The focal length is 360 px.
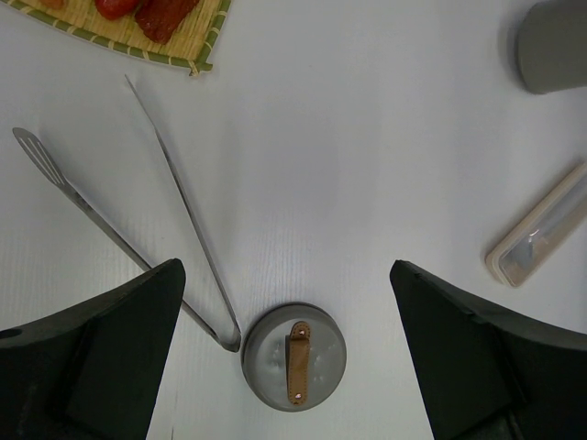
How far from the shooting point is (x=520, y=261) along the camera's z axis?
1.374 ft

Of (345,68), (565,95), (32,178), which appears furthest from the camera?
(565,95)

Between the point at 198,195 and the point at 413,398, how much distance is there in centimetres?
33.2

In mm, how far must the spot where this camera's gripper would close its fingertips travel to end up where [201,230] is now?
224

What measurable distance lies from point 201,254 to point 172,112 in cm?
14.2

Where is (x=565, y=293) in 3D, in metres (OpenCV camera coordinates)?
(0.354, 0.092, 0.463)

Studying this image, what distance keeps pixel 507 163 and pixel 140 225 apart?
43.0cm

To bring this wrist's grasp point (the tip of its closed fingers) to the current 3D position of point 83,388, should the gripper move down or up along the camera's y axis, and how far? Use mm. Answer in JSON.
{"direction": "down", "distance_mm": 17}

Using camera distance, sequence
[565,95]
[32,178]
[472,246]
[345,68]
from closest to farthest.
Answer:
[32,178] → [345,68] → [472,246] → [565,95]

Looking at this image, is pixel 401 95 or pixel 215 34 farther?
pixel 401 95

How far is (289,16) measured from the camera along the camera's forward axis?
14.69 inches

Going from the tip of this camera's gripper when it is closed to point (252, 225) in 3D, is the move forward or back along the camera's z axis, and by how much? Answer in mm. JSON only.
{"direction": "forward", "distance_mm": 217}

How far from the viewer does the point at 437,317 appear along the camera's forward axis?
4.15 inches

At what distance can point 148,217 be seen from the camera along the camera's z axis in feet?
1.122

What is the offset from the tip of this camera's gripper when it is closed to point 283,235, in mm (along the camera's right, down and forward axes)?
(-10, -7, 224)

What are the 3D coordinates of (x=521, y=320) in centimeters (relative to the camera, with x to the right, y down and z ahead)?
(5.5, 2.4, 8.7)

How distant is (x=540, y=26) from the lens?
0.404 m

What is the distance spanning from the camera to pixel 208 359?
356 millimetres

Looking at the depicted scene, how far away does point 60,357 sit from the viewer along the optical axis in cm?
7.1

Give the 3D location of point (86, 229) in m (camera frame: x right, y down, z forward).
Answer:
(-0.193, 0.006, 0.329)

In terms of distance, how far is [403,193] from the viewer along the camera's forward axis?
1.332 ft

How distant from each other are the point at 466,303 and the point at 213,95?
32.5 cm

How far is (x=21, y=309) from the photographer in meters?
0.317

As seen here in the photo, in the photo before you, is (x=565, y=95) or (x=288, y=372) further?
(x=565, y=95)

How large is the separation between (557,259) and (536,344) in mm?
494
